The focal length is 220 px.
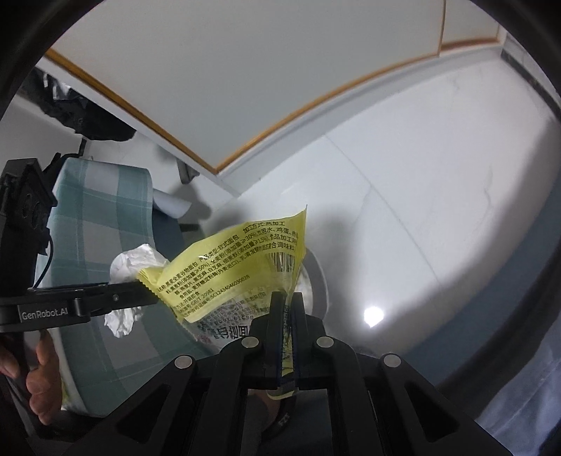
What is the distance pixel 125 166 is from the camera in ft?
1.115

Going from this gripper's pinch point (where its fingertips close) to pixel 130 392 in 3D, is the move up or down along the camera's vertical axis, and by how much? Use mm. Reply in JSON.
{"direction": "down", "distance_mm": 128}

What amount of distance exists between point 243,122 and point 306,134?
7.54 inches

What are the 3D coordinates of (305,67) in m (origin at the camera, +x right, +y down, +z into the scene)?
(0.037, -0.342, 0.315)

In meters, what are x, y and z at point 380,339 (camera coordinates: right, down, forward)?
(0.208, 0.212, 0.417)

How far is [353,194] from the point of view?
48.9 cm

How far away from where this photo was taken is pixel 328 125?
50.8 cm

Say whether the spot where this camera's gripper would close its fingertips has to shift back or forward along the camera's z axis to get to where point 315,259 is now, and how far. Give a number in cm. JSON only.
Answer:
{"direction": "forward", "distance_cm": 13.1}

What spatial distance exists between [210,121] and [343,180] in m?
0.333

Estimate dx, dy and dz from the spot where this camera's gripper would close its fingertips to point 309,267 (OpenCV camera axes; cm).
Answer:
(2.6, -0.8, 13.0)

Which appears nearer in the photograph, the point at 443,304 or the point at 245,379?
the point at 245,379

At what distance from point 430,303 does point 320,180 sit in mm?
397

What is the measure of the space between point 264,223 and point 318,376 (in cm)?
8.4

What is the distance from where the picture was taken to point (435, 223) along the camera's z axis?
41.5 centimetres

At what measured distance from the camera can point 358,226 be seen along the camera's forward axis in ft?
1.556

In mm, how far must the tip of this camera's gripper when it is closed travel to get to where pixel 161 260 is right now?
103

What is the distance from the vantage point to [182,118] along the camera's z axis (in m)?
0.294

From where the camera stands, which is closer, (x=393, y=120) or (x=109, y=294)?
(x=109, y=294)

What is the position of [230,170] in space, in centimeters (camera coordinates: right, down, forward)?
(-13.3, -17.3, 47.8)

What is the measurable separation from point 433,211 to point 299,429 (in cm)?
53.7

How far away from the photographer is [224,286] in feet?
0.423

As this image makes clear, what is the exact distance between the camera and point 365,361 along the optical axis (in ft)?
0.224

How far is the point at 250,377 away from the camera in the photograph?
6.5 centimetres

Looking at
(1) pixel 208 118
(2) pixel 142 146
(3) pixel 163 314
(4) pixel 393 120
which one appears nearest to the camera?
(3) pixel 163 314

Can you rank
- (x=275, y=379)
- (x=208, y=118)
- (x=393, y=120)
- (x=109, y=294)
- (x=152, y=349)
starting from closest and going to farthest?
(x=275, y=379)
(x=109, y=294)
(x=152, y=349)
(x=208, y=118)
(x=393, y=120)

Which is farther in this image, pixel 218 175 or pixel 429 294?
pixel 218 175

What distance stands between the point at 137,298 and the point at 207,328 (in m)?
0.056
